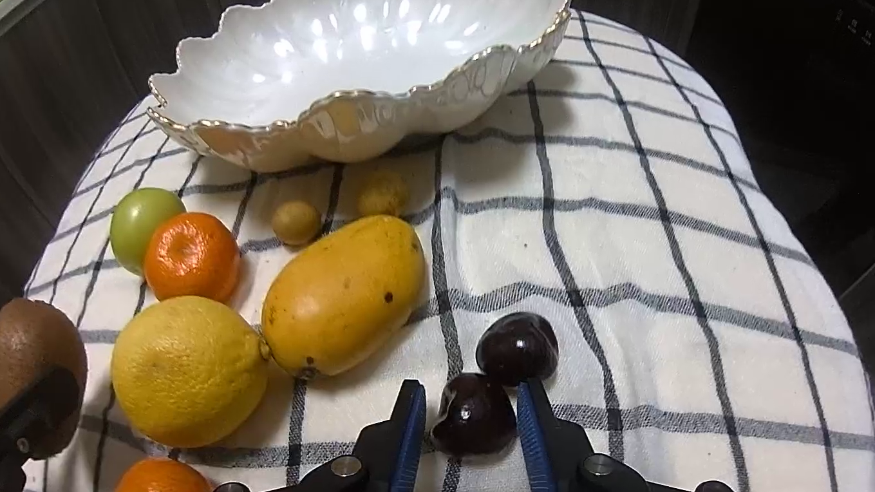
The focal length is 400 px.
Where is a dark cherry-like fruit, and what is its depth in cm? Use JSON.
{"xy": [476, 416], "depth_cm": 11.5}
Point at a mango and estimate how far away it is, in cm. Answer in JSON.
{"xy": [351, 288], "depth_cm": 12.9}
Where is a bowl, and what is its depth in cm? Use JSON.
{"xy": [351, 62], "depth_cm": 27.5}
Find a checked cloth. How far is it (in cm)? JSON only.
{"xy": [601, 201], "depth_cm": 19.0}
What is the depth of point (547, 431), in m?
0.093
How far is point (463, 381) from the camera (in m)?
0.123
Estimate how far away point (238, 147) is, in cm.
14.8
